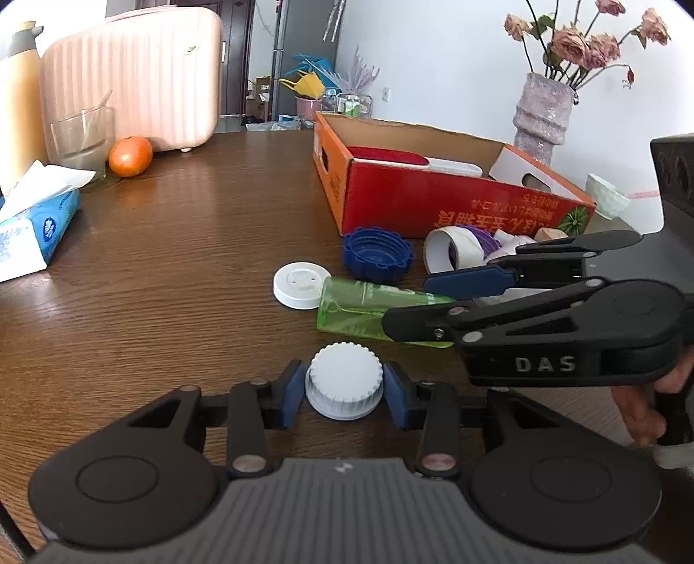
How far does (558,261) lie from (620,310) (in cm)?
7.6

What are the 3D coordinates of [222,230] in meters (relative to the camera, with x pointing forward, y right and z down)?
(0.273, -0.110, -0.052)

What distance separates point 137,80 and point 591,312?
543 millimetres

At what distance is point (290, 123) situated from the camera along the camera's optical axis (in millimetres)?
2541

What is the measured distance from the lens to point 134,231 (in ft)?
0.84

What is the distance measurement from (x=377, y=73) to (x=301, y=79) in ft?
2.80

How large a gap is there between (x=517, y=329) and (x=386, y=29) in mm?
2261

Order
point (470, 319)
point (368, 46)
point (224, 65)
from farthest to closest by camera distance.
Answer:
point (224, 65), point (368, 46), point (470, 319)

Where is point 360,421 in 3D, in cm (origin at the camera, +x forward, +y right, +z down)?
(15.5, 0.7, 6.7)

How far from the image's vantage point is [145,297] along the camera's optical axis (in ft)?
0.65

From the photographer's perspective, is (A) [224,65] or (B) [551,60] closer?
(B) [551,60]

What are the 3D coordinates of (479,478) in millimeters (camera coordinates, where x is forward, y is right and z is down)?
(52, 26, 37)

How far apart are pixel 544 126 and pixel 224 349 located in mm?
757

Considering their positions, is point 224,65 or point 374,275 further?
point 224,65

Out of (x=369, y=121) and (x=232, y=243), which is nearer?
(x=232, y=243)

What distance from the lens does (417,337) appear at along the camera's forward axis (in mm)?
158

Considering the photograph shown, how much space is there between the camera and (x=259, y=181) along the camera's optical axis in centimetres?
36.4

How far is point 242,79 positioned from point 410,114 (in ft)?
11.31

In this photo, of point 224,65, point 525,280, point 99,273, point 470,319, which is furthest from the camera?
point 224,65

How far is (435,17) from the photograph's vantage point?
1137mm

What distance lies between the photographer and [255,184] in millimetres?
354

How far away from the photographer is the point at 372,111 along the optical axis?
6.362 ft

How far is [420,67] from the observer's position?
4.482 feet
